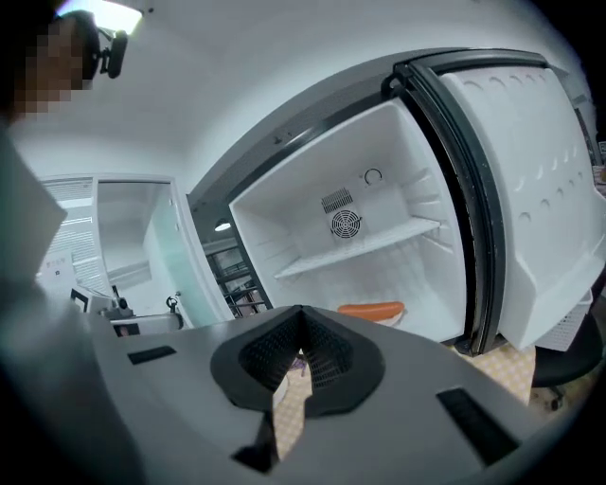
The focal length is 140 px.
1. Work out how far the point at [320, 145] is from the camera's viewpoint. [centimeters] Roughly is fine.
About 19 cm
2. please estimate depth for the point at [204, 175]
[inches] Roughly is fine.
About 50 in
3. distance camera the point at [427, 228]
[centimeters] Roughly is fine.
About 18 cm
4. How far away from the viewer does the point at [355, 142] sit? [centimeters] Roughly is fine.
About 20 cm
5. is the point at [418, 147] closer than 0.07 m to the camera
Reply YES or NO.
NO
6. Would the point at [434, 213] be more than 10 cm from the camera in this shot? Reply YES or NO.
YES
